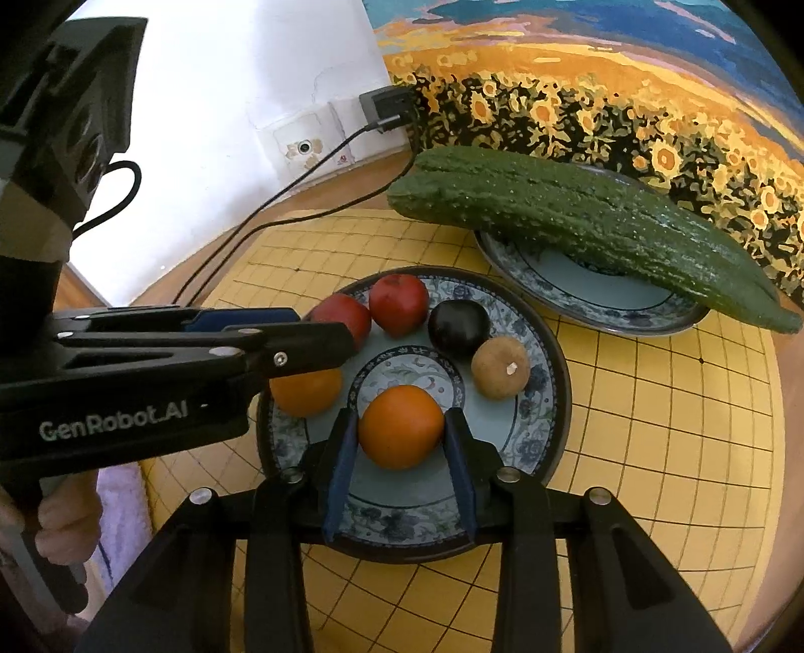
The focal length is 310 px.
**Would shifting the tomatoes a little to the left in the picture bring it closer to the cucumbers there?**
no

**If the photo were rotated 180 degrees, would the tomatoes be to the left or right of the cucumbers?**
right

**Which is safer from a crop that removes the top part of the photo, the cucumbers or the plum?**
the plum

